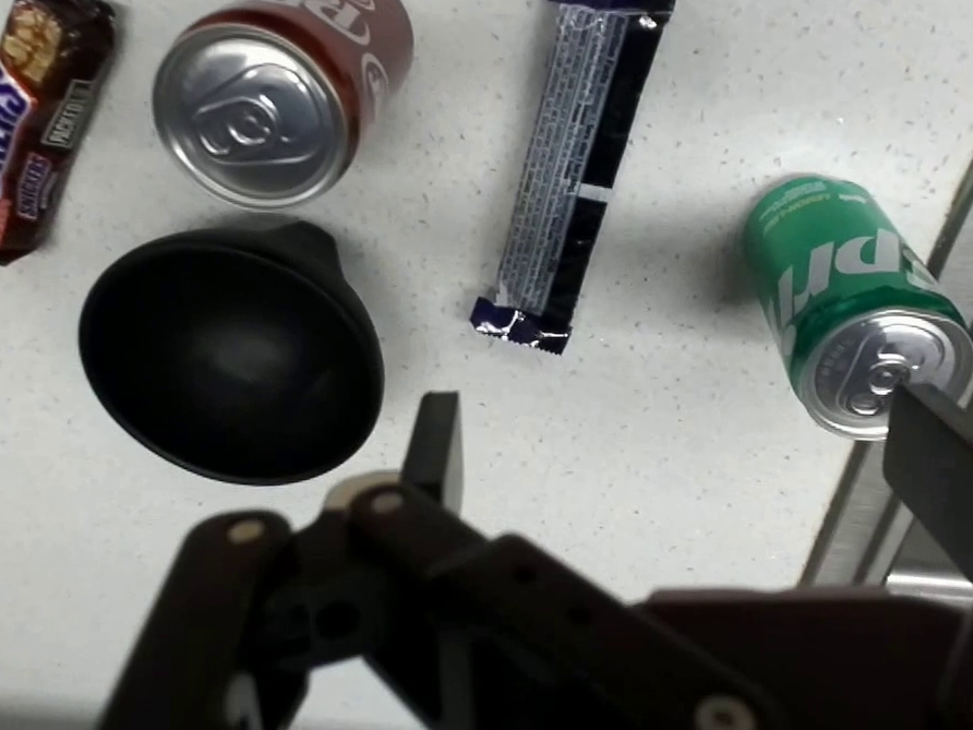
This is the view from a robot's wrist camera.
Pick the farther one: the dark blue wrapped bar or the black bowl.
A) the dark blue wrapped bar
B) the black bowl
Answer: B
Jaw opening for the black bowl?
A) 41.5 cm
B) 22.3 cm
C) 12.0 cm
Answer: C
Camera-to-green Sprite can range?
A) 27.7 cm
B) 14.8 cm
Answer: A
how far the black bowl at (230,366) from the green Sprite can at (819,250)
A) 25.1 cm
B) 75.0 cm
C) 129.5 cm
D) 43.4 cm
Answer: A
